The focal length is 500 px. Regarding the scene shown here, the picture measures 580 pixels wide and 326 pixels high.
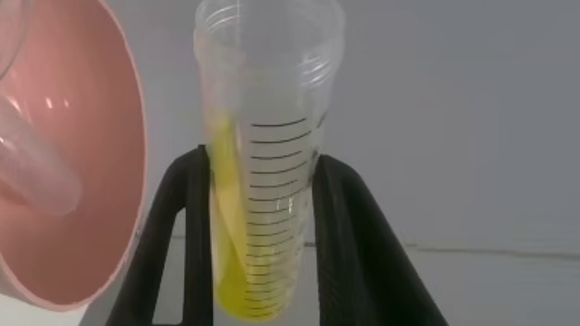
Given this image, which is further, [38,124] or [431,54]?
[431,54]

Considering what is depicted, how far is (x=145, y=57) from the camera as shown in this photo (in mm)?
340

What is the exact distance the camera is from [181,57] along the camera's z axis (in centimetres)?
33.8

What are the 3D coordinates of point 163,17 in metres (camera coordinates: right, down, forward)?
(-0.084, -0.096, 0.322)

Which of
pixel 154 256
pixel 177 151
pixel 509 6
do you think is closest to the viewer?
pixel 154 256

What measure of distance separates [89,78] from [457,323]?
1.282 ft

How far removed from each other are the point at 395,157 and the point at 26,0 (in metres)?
0.267

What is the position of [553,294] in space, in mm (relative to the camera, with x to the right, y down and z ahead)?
(218, 111, 441)

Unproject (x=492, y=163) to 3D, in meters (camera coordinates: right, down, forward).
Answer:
(0.140, 0.001, 0.371)

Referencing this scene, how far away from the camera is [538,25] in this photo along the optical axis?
1.028 ft

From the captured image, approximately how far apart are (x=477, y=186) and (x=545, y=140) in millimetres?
53

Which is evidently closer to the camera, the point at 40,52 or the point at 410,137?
the point at 40,52

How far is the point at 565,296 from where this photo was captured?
1.441ft

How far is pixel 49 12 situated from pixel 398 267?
204 millimetres

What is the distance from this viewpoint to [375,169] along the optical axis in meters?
0.381

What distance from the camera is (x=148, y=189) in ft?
1.332

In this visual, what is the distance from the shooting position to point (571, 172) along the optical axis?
0.370 metres

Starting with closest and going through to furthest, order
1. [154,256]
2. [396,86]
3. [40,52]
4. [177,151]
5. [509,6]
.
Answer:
[154,256] → [40,52] → [509,6] → [396,86] → [177,151]

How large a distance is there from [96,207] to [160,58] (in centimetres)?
12.3

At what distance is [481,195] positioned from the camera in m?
0.387

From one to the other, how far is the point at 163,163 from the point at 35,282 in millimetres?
188

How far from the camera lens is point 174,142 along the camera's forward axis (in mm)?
380
